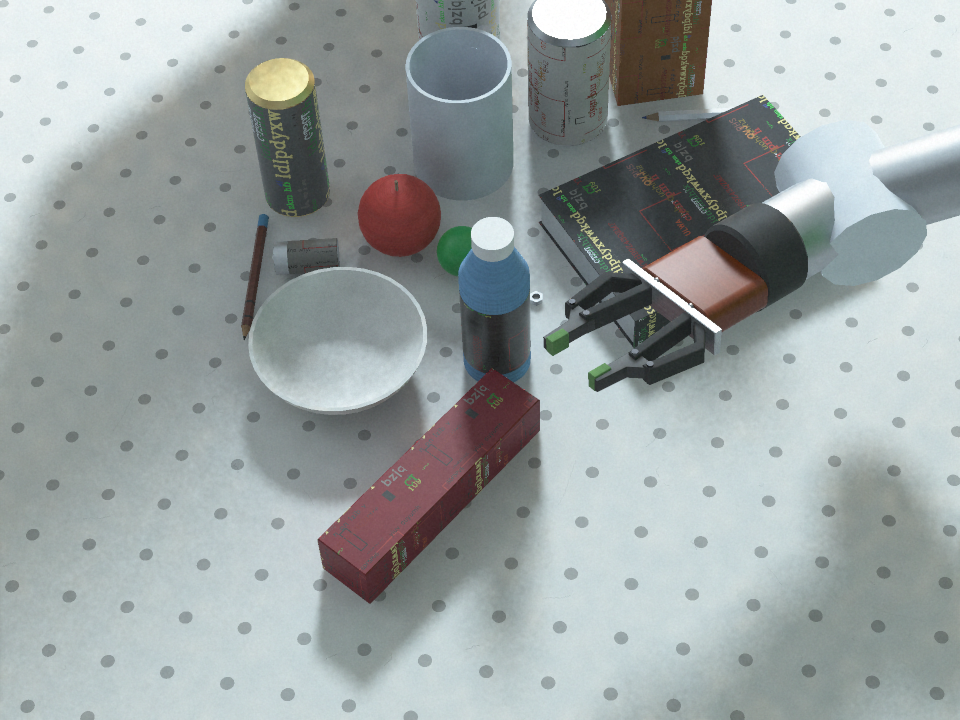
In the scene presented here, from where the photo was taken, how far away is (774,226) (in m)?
1.269

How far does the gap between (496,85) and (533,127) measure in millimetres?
62

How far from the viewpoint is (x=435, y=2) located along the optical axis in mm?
1506

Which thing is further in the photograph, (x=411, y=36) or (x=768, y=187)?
(x=411, y=36)

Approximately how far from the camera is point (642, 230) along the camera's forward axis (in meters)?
1.462

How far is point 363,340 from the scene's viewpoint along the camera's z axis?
4.743 ft

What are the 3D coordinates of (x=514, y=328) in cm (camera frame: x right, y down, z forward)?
(2.5, -2.3, 136.9)

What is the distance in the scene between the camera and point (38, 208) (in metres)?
1.538

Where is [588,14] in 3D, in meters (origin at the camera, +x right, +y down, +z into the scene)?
(0.085, -0.270, 1.477)

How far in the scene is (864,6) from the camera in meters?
1.646

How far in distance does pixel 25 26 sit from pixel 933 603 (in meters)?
0.922

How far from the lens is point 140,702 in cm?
127.8

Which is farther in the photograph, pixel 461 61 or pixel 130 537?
pixel 461 61

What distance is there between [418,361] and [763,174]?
12.72 inches

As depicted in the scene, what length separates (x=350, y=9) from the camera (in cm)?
166.2

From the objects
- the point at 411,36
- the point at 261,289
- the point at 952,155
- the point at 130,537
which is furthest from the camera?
the point at 411,36

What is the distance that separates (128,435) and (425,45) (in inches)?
15.04
